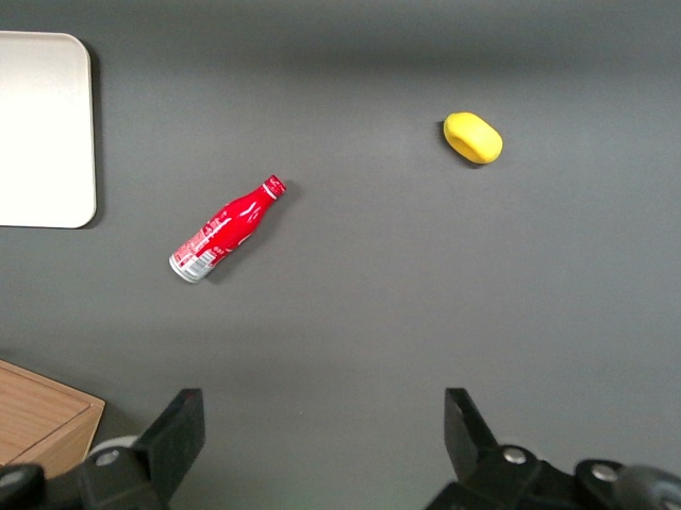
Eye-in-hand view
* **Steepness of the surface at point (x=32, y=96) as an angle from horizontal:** 0°
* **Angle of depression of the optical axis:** 84°
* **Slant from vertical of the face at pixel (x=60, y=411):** 10°
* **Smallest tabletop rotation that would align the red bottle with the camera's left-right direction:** 41°
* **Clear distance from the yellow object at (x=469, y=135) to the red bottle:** 22.7 cm
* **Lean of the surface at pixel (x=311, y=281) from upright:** 90°
